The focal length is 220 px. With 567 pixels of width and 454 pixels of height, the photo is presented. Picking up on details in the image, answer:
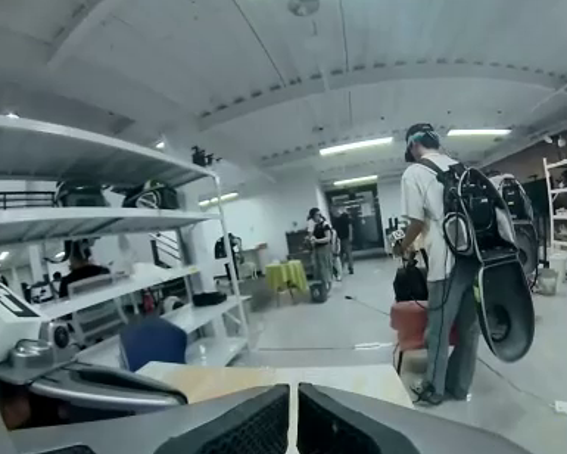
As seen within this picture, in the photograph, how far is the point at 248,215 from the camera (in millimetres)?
5443

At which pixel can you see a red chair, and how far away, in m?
(413, 322), 1.177 m

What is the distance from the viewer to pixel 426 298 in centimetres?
132.7

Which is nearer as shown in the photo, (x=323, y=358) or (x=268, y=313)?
(x=323, y=358)

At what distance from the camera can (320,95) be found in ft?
8.30

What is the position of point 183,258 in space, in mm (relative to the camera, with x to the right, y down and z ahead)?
(-1111, 319, 2335)

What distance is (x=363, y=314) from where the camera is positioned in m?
2.68

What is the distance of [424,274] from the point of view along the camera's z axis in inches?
56.26

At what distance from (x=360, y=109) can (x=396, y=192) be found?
2.54 metres

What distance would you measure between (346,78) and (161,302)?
321.3 cm

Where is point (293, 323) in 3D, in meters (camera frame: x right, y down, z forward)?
(0.136, 1.283, 2.770)

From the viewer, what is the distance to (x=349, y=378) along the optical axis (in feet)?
1.38

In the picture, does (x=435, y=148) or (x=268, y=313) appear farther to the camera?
(x=268, y=313)

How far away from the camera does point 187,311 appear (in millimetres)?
1865

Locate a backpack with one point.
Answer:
[477,210]

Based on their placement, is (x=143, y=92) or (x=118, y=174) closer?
(x=118, y=174)

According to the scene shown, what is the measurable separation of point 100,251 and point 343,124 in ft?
16.24

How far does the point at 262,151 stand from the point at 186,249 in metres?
2.82

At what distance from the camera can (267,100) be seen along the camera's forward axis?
265.3 cm
